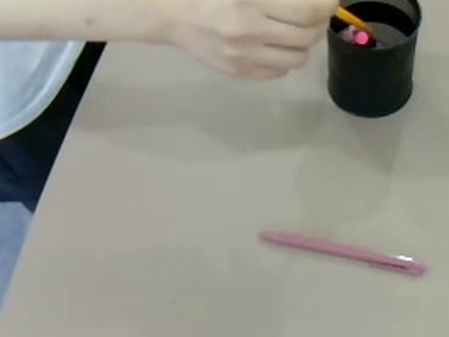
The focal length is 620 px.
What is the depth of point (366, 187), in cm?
53.5
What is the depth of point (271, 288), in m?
0.51
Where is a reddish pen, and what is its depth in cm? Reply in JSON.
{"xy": [407, 266], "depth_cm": 50.3}
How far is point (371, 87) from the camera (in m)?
0.52
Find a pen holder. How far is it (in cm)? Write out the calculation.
Position in the image: (370, 73)
Opposite edges: (327, 42), (414, 53)
Size in pixels = √((414 − 327)² + (53 − 42)²) = 88 px
True size ≈ 7.4 cm
Depth = focal length × true size ÷ size in pixels = 620 × 7.4 ÷ 88 = 52.1 cm
